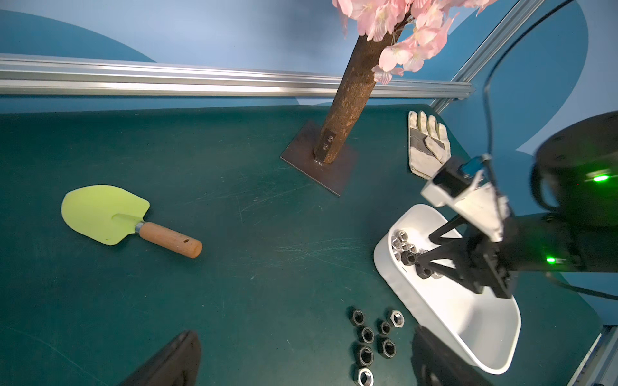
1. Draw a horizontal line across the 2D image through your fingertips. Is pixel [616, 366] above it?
no
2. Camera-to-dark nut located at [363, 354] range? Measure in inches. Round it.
12
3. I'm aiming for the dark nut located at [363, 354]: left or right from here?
right
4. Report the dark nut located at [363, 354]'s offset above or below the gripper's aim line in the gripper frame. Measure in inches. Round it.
down 9
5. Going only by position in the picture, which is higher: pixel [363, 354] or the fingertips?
the fingertips
